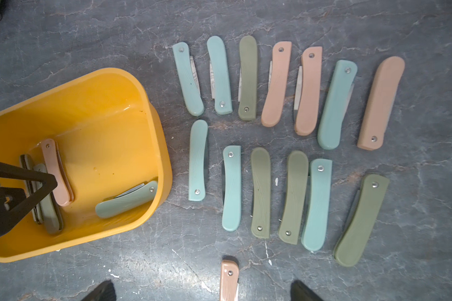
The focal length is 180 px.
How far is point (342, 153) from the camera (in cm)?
21.8
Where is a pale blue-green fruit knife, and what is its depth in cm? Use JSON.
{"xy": [341, 85], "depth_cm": 21.4}
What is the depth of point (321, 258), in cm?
21.6
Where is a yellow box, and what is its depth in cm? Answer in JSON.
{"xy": [98, 115], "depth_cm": 26.9}
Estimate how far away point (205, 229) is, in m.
0.242
